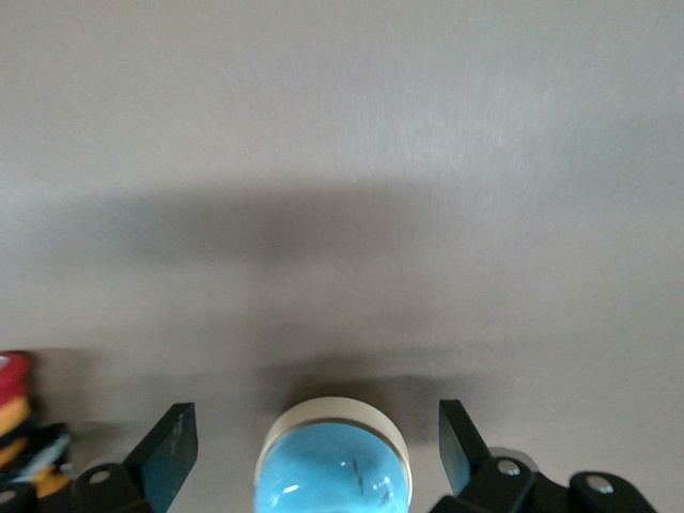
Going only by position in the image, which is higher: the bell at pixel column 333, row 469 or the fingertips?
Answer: the fingertips
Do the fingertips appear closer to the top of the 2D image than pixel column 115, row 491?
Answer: yes
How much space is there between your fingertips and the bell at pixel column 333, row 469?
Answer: about 24 mm
